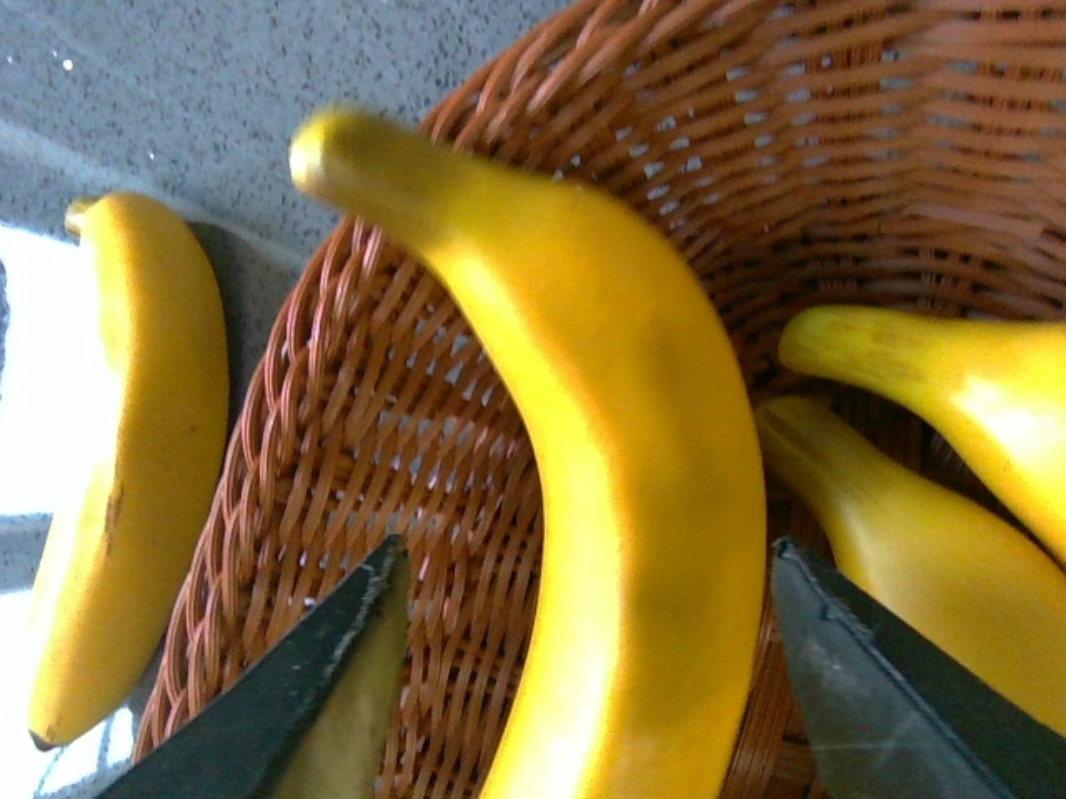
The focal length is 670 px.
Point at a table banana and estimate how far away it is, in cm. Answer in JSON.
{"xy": [124, 536], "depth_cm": 19.4}
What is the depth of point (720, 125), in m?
0.123
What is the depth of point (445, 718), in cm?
17.3
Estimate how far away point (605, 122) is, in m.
0.122
